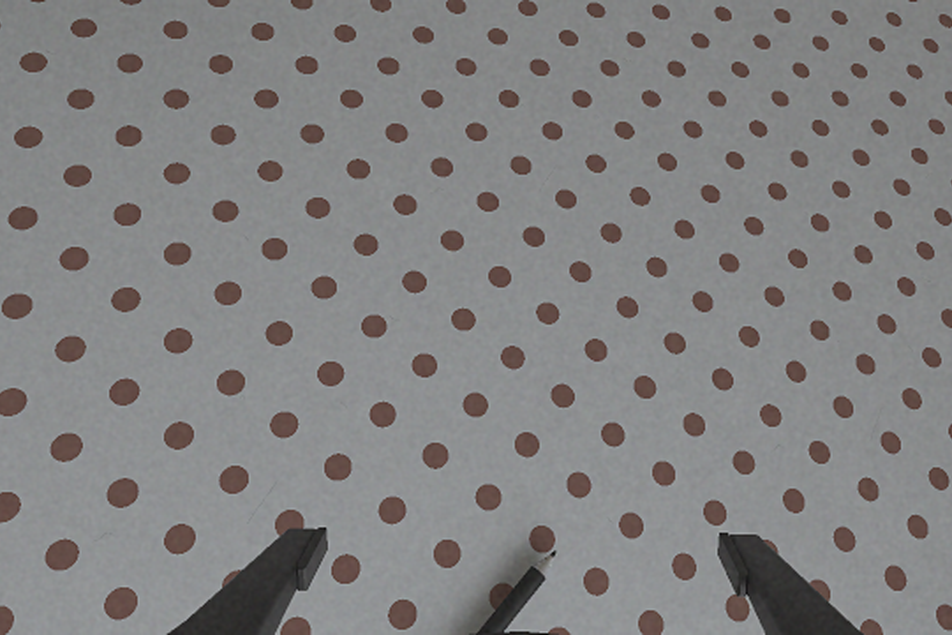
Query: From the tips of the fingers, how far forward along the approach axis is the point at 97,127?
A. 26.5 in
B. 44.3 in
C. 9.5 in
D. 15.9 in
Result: C
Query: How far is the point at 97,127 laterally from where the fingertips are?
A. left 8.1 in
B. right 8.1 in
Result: A
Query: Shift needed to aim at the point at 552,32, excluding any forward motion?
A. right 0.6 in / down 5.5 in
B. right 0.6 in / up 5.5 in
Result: B
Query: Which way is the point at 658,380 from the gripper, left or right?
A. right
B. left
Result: A
